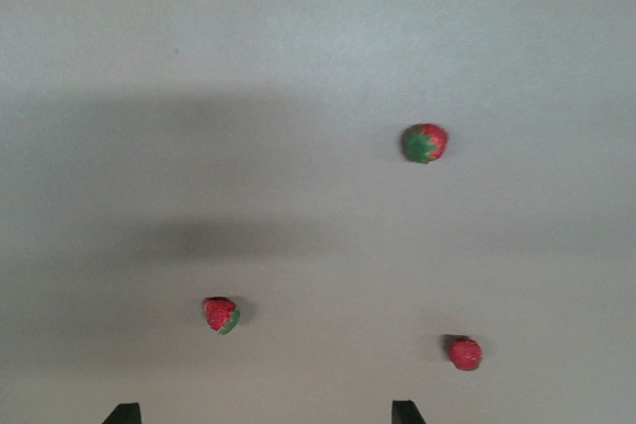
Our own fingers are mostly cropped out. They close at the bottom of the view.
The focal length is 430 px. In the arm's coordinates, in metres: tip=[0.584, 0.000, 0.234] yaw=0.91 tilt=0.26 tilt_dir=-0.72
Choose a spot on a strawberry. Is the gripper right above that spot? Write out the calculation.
Strawberry: at (422, 142)
Going straight down, the gripper lands at: (284, 225)
Gap right in the picture ≈ 0.112 m
Gap up in the picture ≈ 0.074 m
Picture right, in the arm's axes = (cos(yaw), sin(yaw)) = (cos(0.91), sin(0.91)) = (0.614, 0.790)
Picture up, in the arm's axes = (-sin(yaw), cos(yaw)) = (-0.790, 0.614)
Move = gap right × picture right + gap up × picture up = 0.112 × (0.614, 0.790) + 0.074 × (-0.790, 0.614) = (0.010, 0.134) m
Goal = tip + move = (0.584, 0.000) + (0.010, 0.134) = (0.594, 0.134) m
Length of the move = √(0.010² + 0.134²) = 0.134 m
Lined up (within 0.02 m)? 0.134 ≥ 0.02, so no
